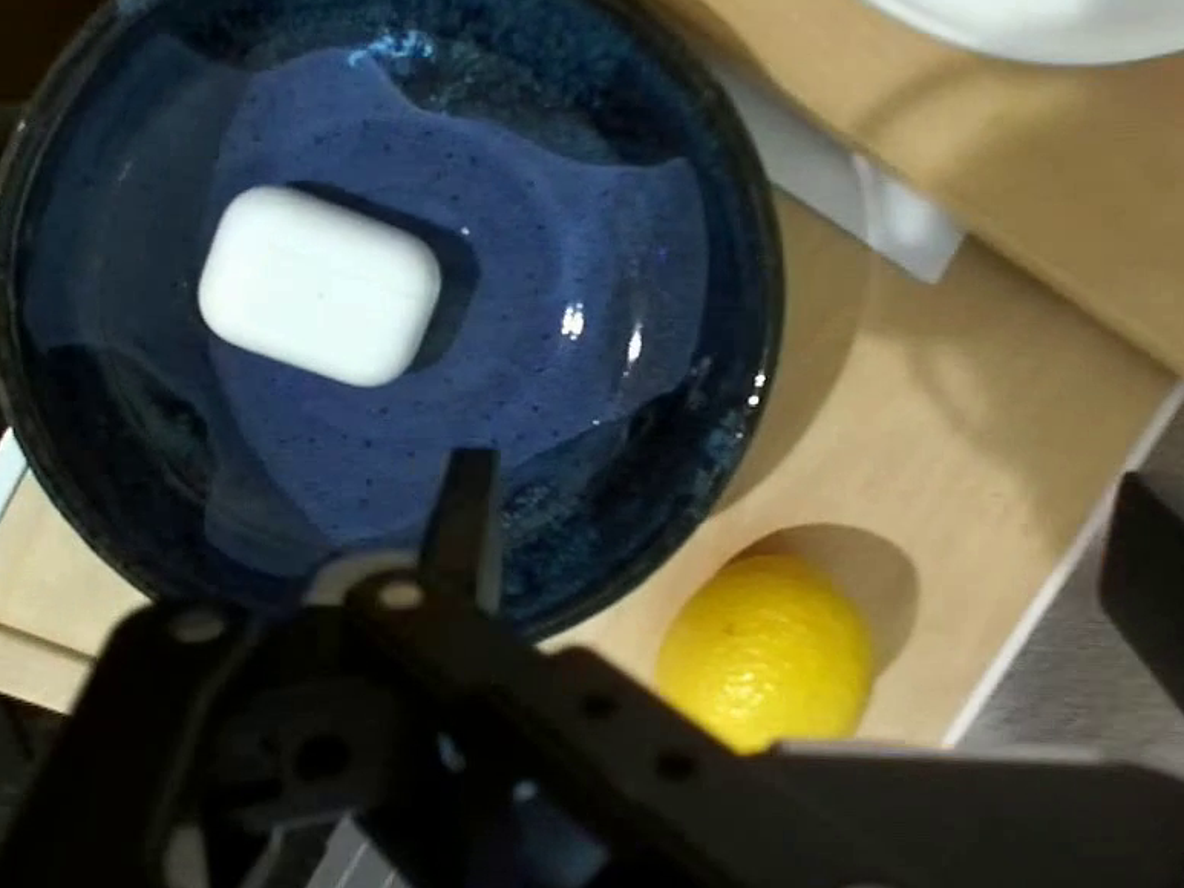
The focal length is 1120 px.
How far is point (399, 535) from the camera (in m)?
0.348
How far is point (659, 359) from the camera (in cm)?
33.9
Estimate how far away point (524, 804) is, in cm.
9.3
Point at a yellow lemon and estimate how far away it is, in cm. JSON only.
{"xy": [768, 656], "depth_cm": 34.7}
